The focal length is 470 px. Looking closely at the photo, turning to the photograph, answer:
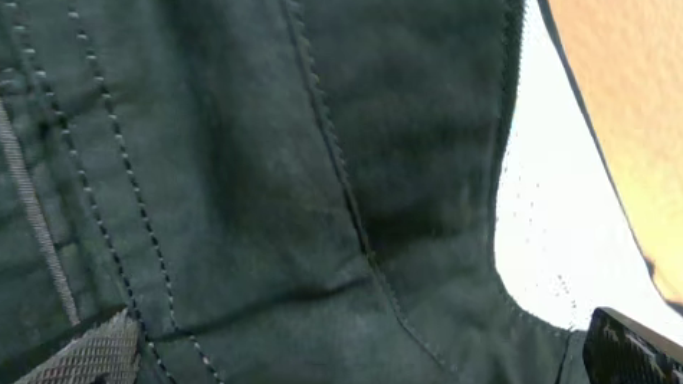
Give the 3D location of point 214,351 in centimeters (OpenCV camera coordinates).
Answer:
(-3.2, 4.1, 12.3)

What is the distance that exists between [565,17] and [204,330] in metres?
0.180

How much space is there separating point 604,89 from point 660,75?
0.022 m

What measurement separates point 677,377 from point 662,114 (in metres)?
0.163

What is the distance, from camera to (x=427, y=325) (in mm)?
153

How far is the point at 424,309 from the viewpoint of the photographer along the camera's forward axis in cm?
15.2

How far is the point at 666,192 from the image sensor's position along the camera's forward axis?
213 millimetres

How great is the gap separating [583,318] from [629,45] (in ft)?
0.363

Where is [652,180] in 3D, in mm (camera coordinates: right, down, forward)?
(148, -5, 213)

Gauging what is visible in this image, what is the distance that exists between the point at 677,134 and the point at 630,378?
0.159 metres

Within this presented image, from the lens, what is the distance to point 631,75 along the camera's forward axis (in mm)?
187

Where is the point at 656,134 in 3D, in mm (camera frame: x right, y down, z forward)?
(140, -25, 198)

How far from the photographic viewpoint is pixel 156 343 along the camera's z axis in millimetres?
118

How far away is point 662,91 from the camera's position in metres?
0.185

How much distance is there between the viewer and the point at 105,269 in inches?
4.49

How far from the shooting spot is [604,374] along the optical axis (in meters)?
0.088

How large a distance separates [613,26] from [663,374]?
0.156 metres

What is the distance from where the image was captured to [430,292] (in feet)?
0.499
